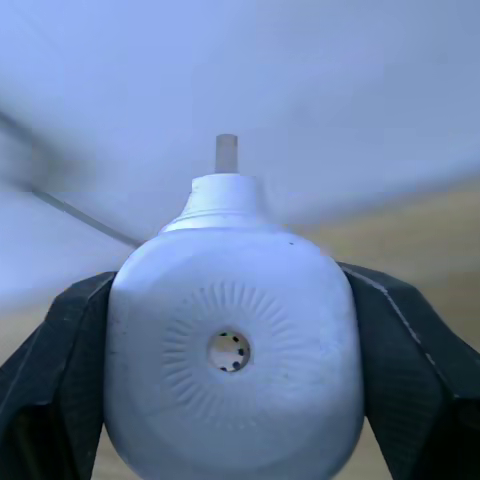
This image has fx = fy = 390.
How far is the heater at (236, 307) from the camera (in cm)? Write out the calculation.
Real size ≈ 5.2 cm
Edges: (109, 307), (354, 307)
Size in pixels = 354 − 109 = 245 px
Depth = focal length × real size / size in pixels = 390 × 5.2 / 245 = 8.3 cm
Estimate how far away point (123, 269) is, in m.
0.088
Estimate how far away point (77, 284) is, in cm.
8.5
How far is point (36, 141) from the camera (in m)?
0.275
